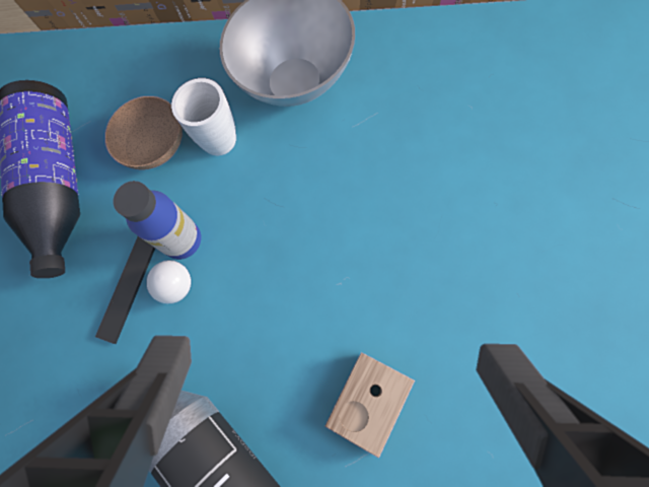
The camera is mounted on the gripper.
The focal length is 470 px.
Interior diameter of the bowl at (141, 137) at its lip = 78 millimetres
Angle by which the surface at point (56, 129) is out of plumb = 23°
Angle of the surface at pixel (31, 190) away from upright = 70°
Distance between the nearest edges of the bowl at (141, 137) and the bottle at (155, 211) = 54 millimetres
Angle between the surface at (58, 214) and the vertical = 26°
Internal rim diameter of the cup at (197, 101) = 42 millimetres
